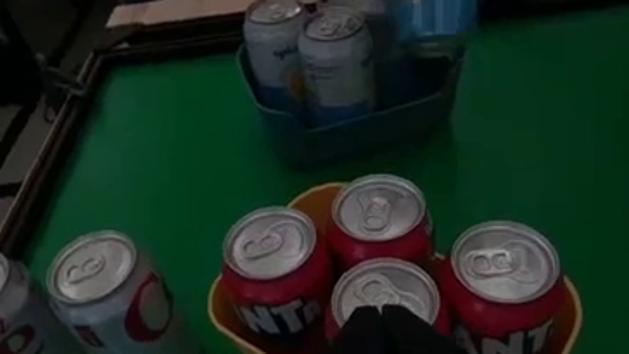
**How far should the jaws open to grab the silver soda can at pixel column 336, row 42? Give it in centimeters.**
about 6.1 centimeters

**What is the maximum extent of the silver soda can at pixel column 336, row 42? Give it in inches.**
about 3.9 inches

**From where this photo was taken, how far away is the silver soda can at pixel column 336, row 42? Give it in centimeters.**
about 47.0 centimeters

